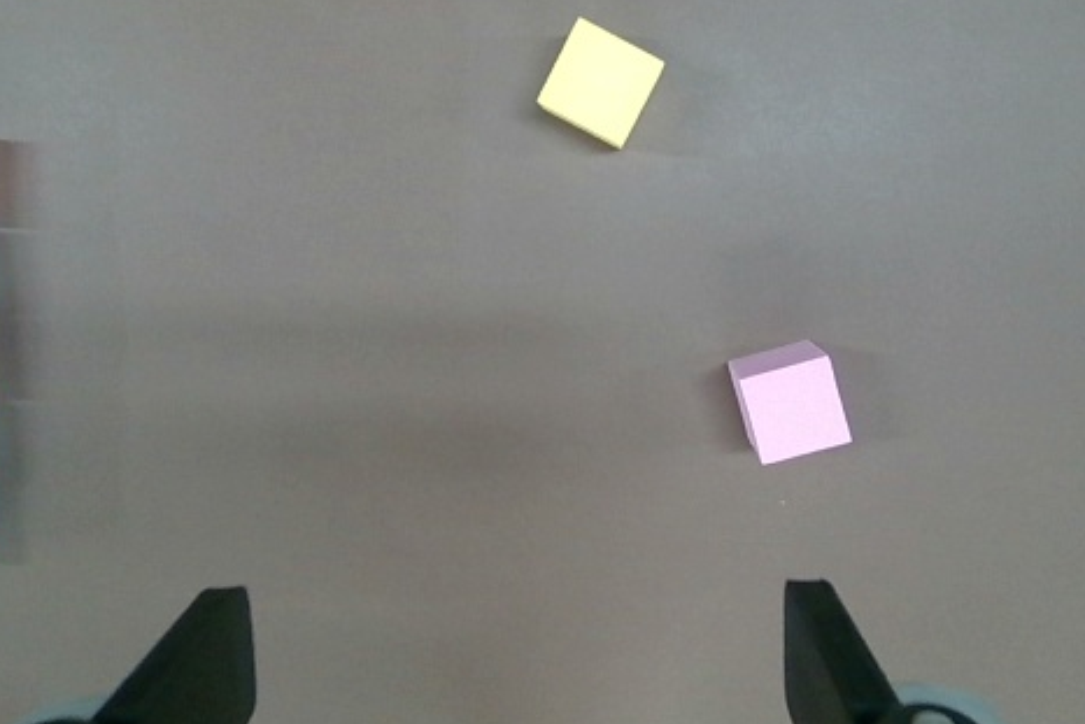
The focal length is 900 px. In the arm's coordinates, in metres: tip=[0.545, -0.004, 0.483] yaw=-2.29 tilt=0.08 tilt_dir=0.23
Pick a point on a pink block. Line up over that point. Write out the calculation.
Pink block: at (788, 385)
Going straight down, the gripper lands at: (600, 307)
Offset right in the picture ≈ 0.122 m
Offset up in the picture ≈ -0.045 m
Picture right, in the arm's axes = (cos(yaw), sin(yaw)) = (cos(-2.29), sin(-2.29)) = (-0.659, -0.752)
Picture up, in the arm's axes = (-sin(yaw), cos(yaw)) = (0.752, -0.659)
Move = offset right * picture right + offset up * picture up = 0.122 * (-0.659, -0.752) + (-0.045) * (0.752, -0.659) = (-0.114, -0.062) m
Target = tip + move = (0.545, -0.004) + (-0.114, -0.062) = (0.431, -0.066) m
Length of the move = sqrt((-0.114)^2 + (-0.062)^2) = 0.130 m
Lined up already (within 0.02 m)? 0.130 >= 0.02, so no
